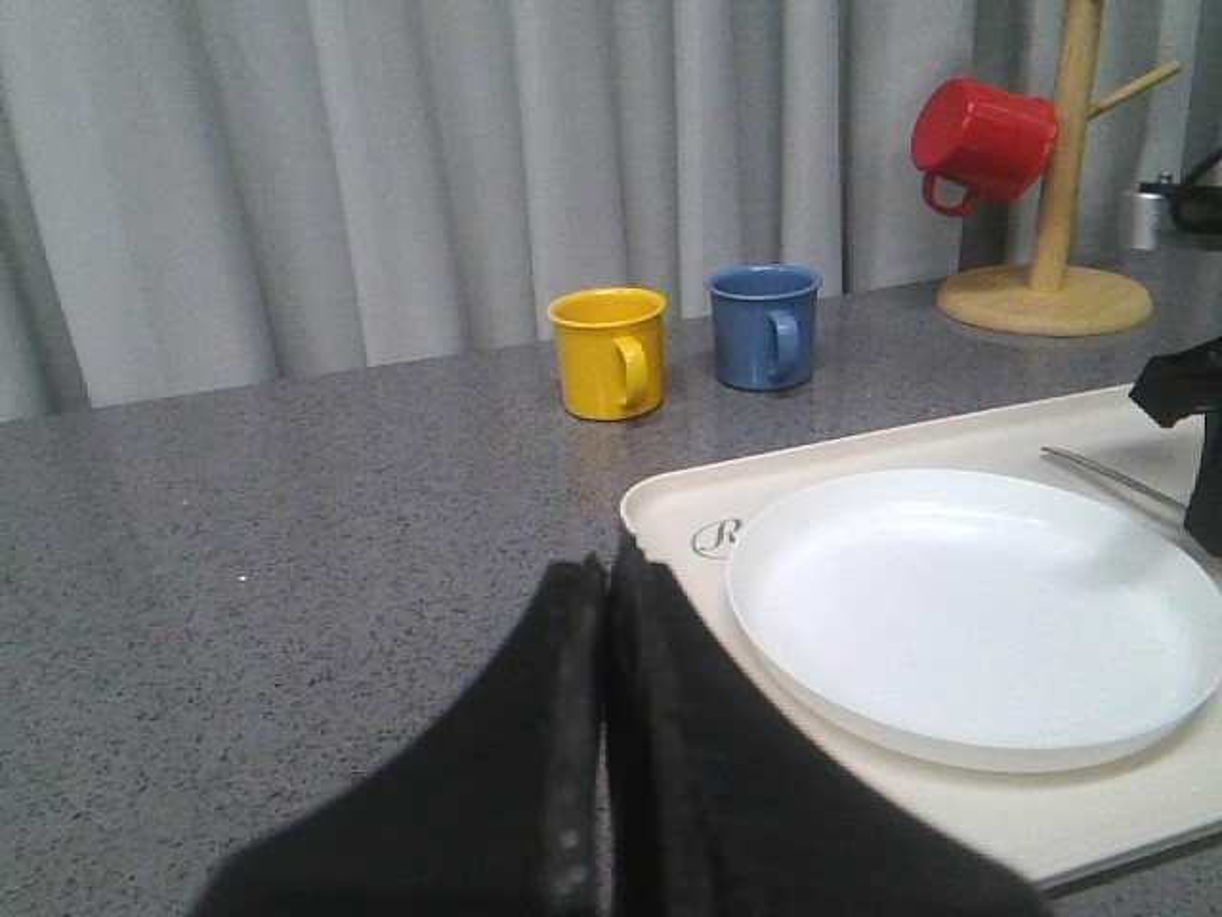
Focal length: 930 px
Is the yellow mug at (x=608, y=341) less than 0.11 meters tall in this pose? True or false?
True

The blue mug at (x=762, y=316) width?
0.066 meters

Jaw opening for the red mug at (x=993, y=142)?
I'd say 0.098 meters.

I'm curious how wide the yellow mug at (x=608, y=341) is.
Around 0.067 meters, I'd say.

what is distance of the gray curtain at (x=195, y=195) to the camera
The camera is 0.660 meters from the gray curtain at (x=195, y=195).

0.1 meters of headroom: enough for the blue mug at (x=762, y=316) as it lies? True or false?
True

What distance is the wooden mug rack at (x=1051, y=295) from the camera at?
0.741 meters.

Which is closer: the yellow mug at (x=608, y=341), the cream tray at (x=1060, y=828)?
The cream tray is closer.

